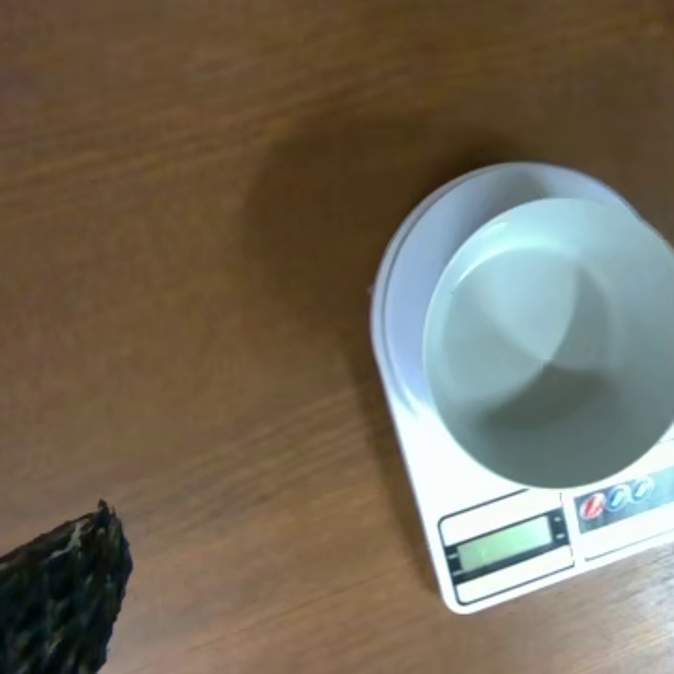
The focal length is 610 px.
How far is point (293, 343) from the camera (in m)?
0.31
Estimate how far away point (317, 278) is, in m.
0.31
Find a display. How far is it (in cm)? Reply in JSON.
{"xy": [525, 536], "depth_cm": 32.3}
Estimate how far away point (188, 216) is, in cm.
29.9
